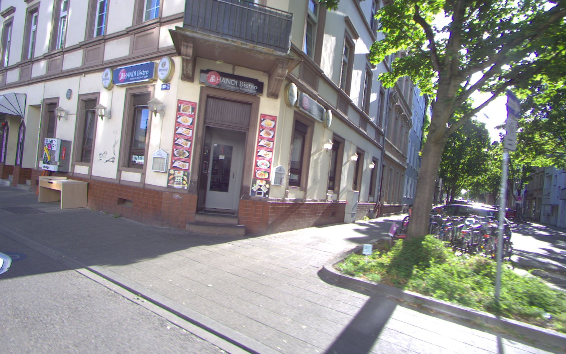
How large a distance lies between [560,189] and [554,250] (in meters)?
30.8

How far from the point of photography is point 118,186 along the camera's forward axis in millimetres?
7988

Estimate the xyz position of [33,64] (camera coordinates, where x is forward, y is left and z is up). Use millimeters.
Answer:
(11661, 10071, 4657)

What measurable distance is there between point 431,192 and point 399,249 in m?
1.34

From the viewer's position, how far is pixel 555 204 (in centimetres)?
3681

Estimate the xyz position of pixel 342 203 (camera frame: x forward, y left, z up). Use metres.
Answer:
(12.52, -2.50, -0.77)

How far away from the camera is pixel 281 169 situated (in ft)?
26.0

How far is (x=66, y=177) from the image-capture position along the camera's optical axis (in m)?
9.59

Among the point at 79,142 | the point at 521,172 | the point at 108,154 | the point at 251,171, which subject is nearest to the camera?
the point at 251,171

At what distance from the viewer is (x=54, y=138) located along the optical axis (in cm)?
1034

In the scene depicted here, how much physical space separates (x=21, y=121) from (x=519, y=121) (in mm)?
16283

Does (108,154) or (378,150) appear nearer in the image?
(108,154)

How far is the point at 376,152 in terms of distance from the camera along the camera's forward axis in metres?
17.0

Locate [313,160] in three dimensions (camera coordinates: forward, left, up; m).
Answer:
(9.88, -1.00, 0.82)

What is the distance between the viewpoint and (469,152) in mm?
26862

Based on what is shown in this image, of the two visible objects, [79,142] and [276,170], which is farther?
[79,142]

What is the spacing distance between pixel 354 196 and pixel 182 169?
8.00m

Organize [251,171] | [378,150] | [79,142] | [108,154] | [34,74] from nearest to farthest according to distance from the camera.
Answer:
[251,171] → [108,154] → [79,142] → [34,74] → [378,150]

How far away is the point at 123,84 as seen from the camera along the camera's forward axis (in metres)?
8.04

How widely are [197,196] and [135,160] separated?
2.53m

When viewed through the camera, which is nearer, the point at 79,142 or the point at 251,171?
the point at 251,171

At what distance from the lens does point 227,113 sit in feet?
24.6

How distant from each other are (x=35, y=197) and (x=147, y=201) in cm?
593
